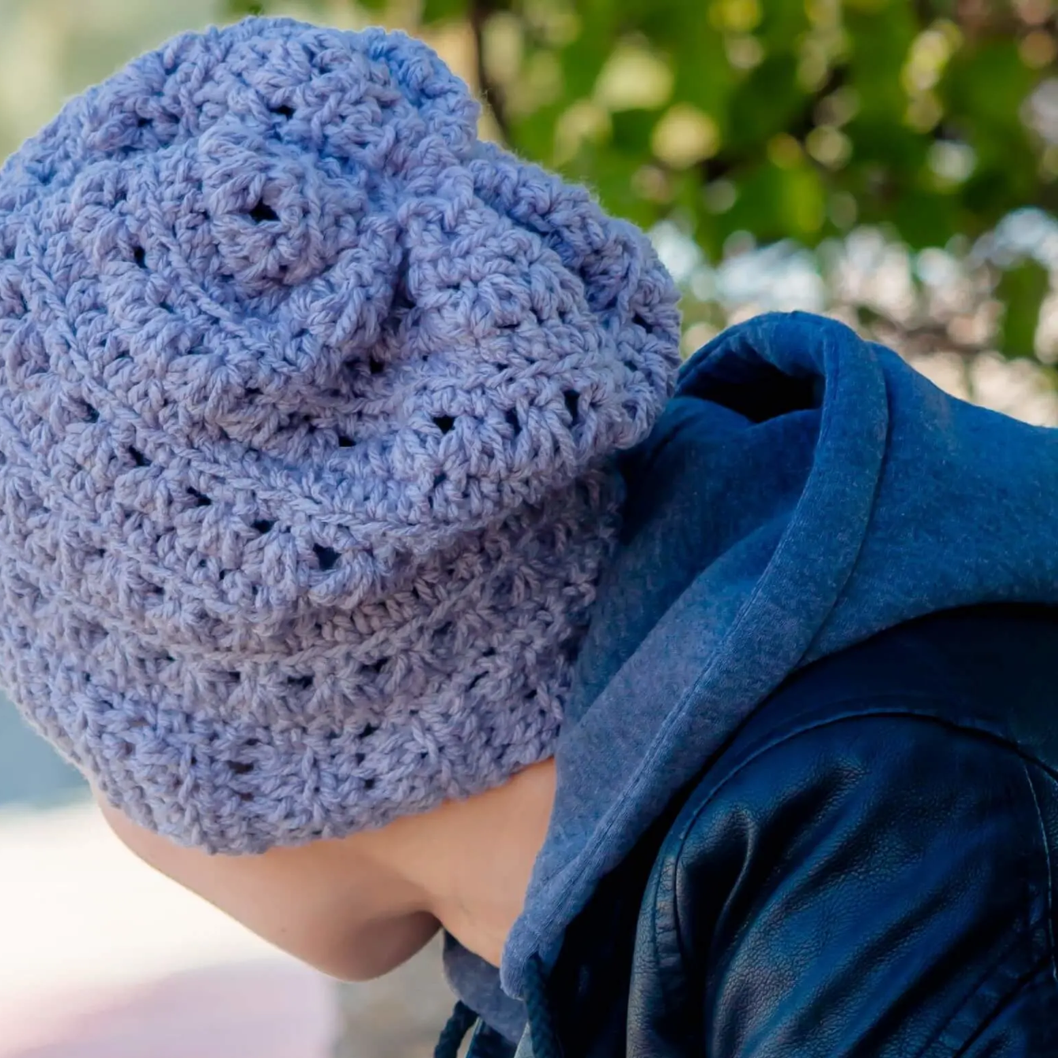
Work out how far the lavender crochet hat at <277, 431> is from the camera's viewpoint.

Around 96.4 cm.

